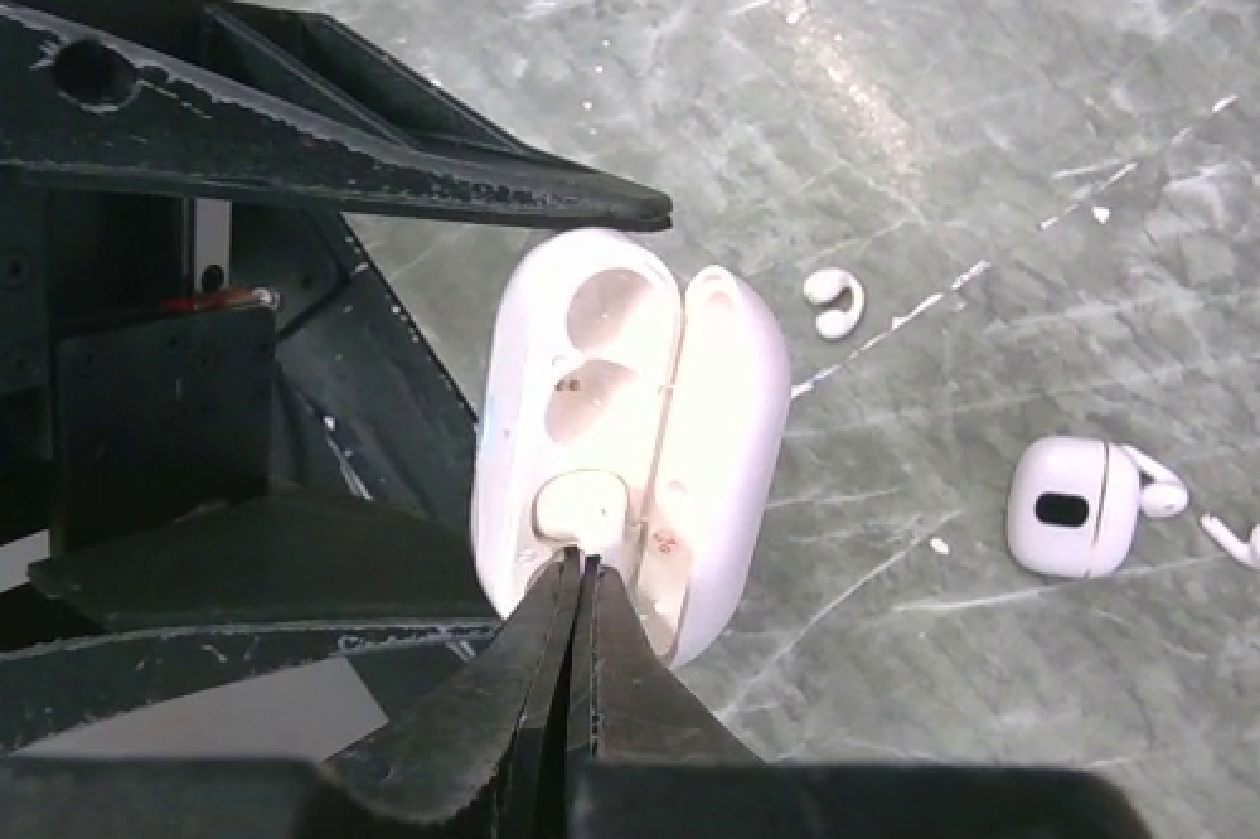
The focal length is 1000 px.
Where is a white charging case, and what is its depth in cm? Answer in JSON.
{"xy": [633, 379], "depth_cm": 15.2}
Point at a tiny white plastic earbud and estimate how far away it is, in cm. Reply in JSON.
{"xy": [1165, 497], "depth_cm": 37.4}
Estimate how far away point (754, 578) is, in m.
0.424
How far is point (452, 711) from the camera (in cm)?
8.8
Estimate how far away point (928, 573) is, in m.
0.408
